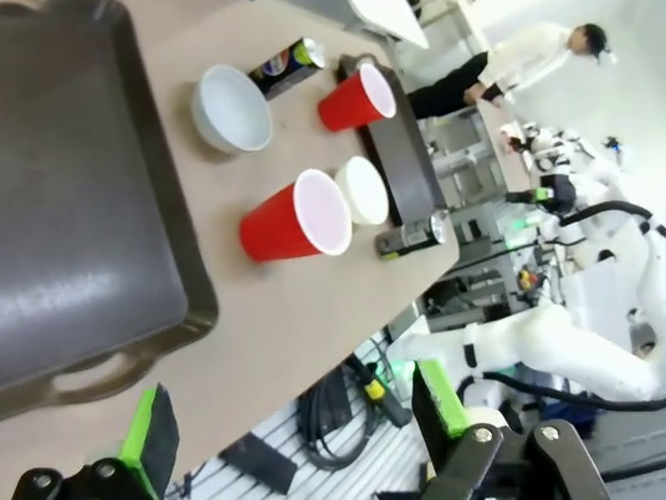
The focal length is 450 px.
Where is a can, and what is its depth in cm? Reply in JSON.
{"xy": [295, 64], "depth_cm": 57.1}
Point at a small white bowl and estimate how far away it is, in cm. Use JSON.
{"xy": [231, 115], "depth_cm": 56.7}
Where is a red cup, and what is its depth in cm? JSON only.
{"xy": [362, 101], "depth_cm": 70.4}
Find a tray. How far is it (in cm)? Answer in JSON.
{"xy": [44, 231], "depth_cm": 35.5}
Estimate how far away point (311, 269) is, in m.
0.619
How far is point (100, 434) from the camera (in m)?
0.336
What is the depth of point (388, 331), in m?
1.001
